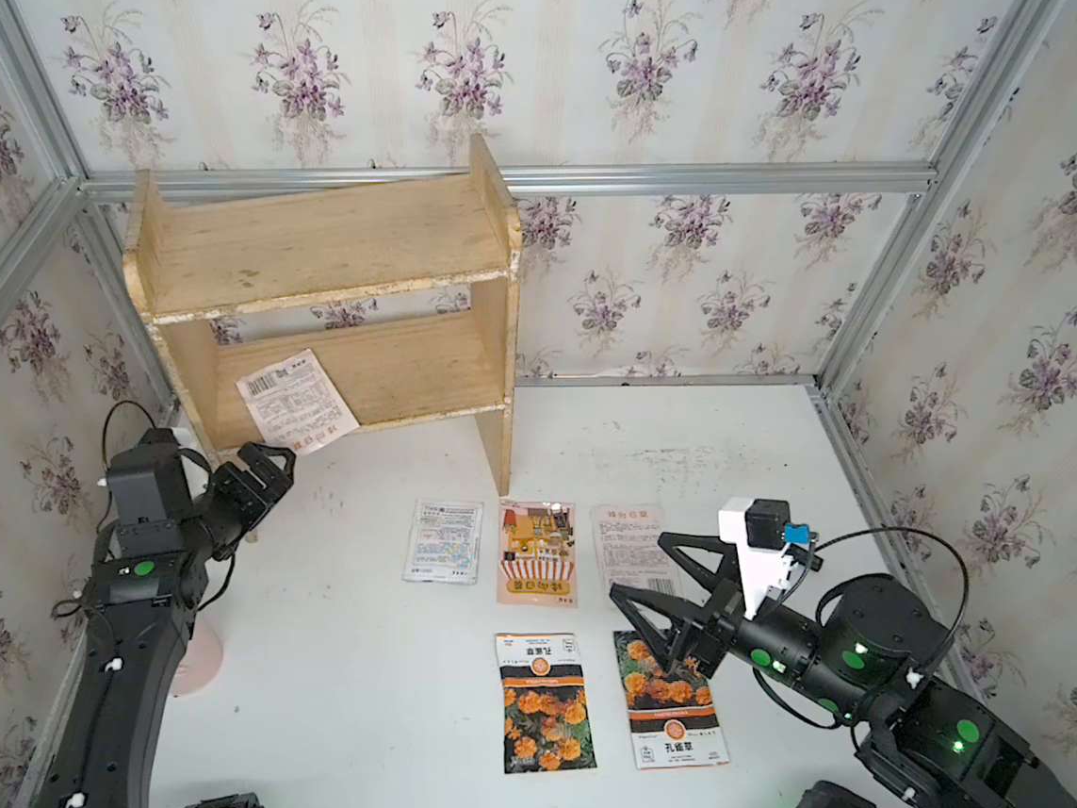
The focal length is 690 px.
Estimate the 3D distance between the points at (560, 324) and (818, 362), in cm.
48.9
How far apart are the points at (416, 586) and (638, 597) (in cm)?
47.5
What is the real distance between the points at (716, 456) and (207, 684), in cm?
83.1
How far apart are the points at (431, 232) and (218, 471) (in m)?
0.35
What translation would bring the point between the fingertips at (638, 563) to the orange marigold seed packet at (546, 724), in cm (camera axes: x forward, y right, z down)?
22.2, -6.1, 23.5
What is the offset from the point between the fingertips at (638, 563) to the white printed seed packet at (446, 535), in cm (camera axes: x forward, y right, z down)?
39.7, -19.4, 2.7
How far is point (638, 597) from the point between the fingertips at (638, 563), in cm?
6.0
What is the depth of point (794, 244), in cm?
108.0
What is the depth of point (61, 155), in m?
0.91
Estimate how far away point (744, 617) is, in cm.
55.3
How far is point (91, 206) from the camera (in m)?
0.96
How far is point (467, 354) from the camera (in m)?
0.97
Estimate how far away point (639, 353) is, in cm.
124.3
